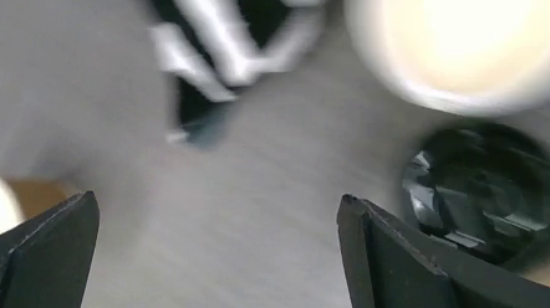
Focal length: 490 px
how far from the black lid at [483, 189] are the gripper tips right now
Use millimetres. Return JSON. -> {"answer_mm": 195}
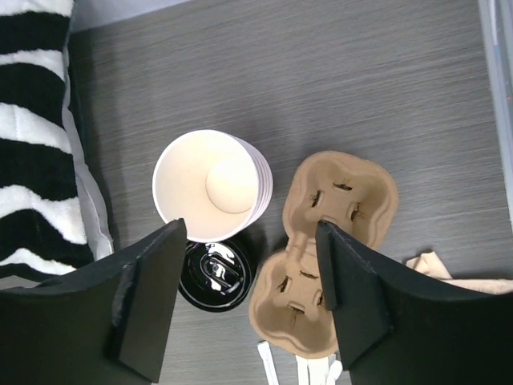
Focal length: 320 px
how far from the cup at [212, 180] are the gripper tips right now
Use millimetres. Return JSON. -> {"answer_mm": 197}
